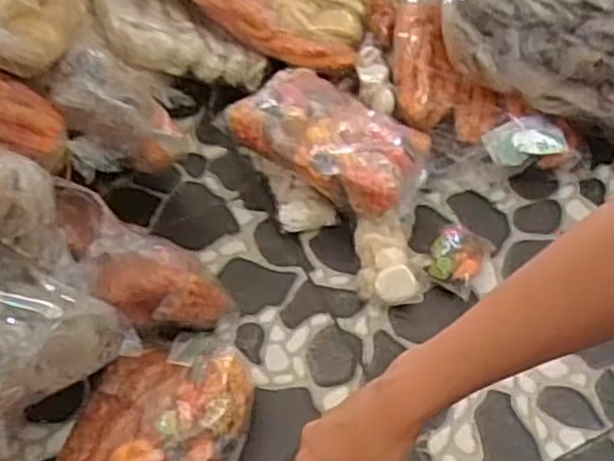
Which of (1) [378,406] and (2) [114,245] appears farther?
(2) [114,245]

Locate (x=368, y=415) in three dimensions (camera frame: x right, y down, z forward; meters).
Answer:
(0.035, 0.104, 0.386)

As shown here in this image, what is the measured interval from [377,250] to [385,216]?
3.8cm

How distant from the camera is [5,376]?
0.48 meters

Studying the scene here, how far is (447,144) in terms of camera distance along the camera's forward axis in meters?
0.77

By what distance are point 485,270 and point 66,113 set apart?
40.1cm

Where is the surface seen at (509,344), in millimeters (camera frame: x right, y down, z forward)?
(99, 55, 334)

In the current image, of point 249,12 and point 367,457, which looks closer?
point 367,457

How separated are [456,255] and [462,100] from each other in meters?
0.19

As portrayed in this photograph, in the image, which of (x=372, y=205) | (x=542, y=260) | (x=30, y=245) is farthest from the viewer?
(x=372, y=205)

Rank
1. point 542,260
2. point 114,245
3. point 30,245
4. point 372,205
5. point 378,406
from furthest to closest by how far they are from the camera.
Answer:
1. point 372,205
2. point 30,245
3. point 114,245
4. point 378,406
5. point 542,260

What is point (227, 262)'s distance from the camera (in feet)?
2.41

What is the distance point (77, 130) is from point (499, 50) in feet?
1.33

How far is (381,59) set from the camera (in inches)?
32.28

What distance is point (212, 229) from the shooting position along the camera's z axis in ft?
2.50

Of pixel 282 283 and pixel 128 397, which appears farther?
pixel 282 283

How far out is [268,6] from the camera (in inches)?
32.46

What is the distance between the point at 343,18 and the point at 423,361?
57.4 cm

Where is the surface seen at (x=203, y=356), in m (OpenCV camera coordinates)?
(-0.088, 0.109, 0.606)

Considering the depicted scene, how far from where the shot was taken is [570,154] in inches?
28.60

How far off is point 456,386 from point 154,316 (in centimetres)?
35.2

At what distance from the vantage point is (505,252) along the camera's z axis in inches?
27.57

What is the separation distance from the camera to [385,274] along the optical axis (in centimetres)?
67.1
